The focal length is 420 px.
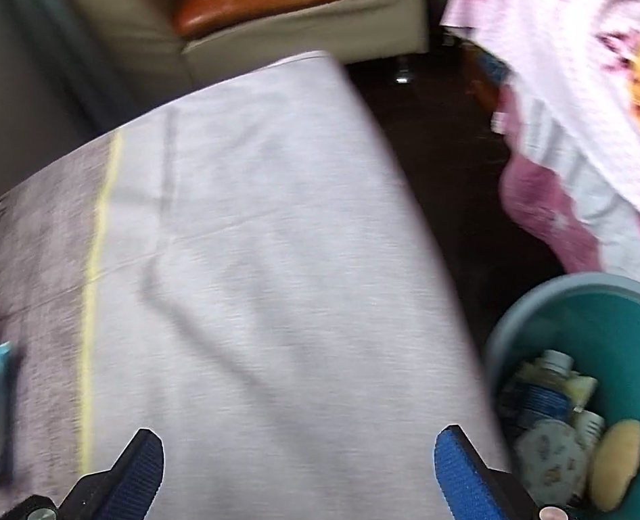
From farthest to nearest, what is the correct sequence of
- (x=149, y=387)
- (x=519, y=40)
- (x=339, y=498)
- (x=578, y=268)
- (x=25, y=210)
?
(x=578, y=268) → (x=519, y=40) → (x=25, y=210) → (x=149, y=387) → (x=339, y=498)

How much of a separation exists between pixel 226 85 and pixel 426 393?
0.38 m

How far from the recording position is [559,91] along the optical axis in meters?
0.41

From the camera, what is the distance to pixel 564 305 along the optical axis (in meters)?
0.30

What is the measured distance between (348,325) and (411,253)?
6.4 cm

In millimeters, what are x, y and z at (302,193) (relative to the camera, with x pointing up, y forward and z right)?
(51, 314, -13)

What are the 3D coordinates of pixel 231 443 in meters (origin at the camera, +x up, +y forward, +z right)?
(-0.104, 0.217, -0.051)

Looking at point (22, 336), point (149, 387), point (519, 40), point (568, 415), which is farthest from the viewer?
point (519, 40)

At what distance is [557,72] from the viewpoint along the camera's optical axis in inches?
15.85

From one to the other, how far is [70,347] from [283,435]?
19.0 centimetres

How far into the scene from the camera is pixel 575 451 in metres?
0.32

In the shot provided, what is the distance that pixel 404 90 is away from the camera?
3.958 ft

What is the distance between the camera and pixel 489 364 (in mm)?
266

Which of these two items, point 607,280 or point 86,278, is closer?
point 607,280

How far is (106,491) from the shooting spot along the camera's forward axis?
0.235 ft

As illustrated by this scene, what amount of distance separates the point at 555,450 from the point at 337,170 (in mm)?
313

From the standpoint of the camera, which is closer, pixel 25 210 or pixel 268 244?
pixel 268 244

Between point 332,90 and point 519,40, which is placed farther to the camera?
point 519,40

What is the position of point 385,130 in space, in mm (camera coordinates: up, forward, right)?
(368, 1129, 185)

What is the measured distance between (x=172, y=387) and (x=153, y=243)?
0.13 meters

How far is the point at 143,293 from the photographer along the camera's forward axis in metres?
0.29

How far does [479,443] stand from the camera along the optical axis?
19.4 cm

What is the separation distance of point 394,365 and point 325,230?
0.11 meters
